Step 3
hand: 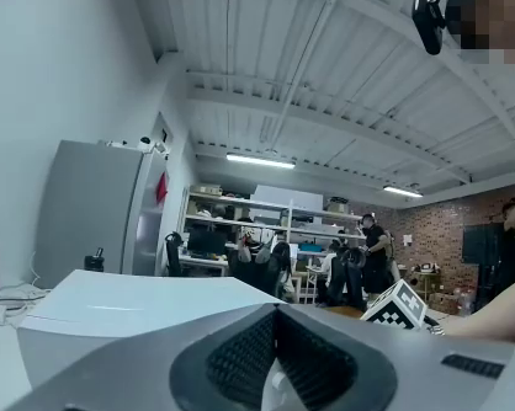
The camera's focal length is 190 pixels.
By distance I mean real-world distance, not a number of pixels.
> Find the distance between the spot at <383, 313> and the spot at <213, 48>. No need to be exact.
about 8 ft
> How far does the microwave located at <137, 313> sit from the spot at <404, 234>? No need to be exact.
about 19 ft
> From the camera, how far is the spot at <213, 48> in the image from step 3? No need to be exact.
about 5 ft
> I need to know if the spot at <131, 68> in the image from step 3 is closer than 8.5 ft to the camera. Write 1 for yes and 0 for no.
1
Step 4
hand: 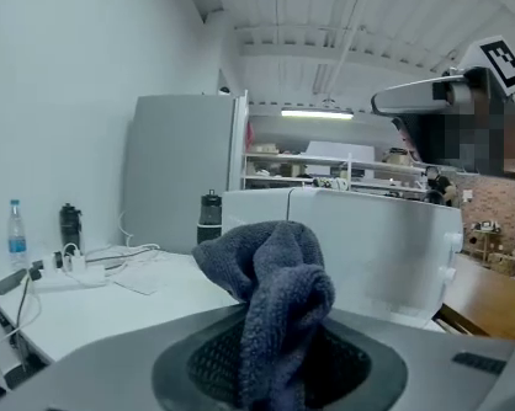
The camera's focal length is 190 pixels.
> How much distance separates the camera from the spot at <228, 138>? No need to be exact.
about 3 ft
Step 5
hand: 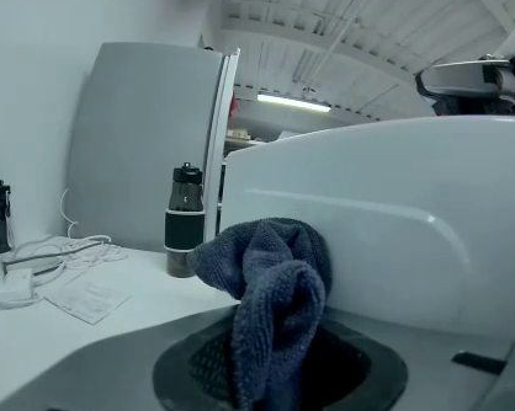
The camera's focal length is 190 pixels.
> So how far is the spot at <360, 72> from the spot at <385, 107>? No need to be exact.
about 4 ft
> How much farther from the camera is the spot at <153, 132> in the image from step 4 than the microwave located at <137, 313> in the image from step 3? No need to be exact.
2 ft
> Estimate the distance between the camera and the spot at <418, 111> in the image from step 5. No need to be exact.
about 8 ft
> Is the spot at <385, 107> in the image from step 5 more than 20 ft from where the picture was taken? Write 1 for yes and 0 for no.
0
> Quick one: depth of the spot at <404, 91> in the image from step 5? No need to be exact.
about 7 ft
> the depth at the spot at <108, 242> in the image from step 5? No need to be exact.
about 2 ft
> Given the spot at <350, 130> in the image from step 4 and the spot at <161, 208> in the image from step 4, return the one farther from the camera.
the spot at <350, 130> in the image from step 4
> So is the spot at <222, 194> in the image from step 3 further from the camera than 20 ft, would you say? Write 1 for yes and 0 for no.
0
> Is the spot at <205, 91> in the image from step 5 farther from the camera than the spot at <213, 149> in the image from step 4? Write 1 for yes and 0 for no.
0
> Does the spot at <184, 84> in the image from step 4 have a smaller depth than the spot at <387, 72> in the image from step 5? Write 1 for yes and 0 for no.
1
